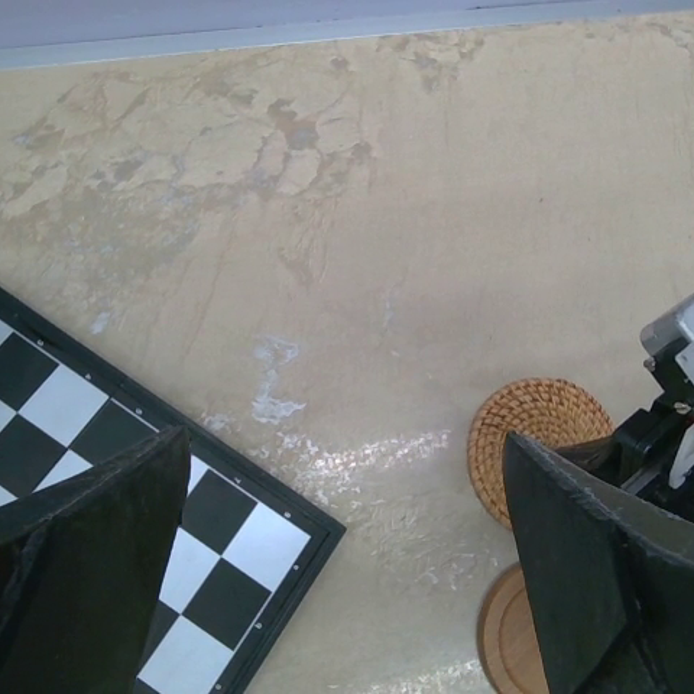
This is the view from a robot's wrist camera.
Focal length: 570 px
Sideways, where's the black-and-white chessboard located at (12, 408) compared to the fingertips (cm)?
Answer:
20.0 centimetres left.
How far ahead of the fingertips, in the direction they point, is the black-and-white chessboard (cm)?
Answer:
11.0 centimetres.
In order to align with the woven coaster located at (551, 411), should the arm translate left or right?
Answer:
Right.
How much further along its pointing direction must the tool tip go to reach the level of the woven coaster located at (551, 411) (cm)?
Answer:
14.1 centimetres.
